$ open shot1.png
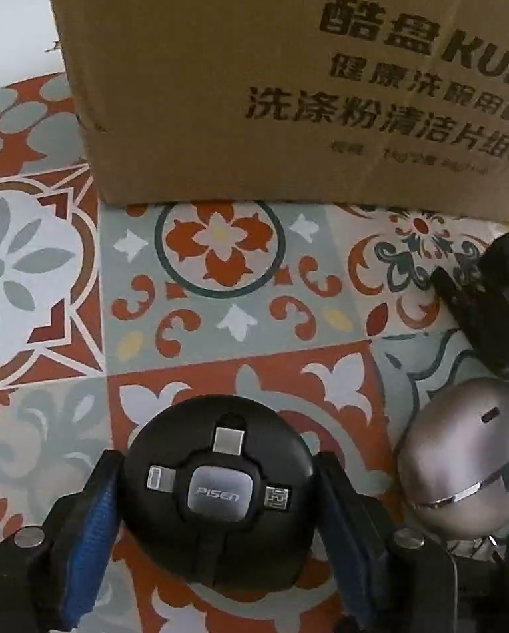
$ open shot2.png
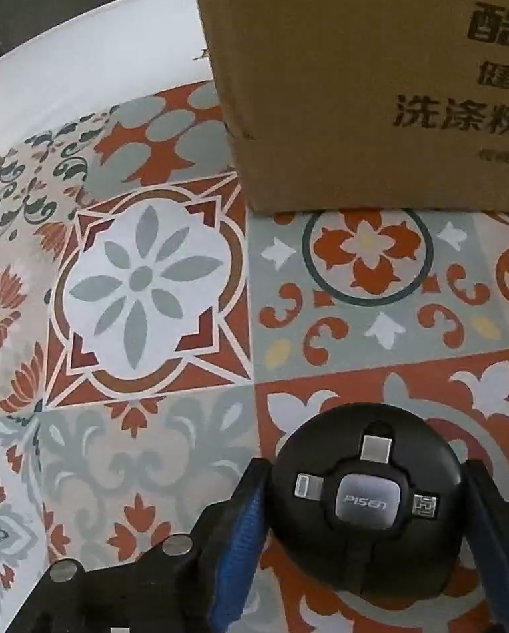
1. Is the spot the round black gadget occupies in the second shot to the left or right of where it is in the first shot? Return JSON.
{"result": "right"}
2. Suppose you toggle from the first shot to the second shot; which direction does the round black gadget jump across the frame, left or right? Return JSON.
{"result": "right"}
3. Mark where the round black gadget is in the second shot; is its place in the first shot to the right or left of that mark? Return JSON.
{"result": "left"}
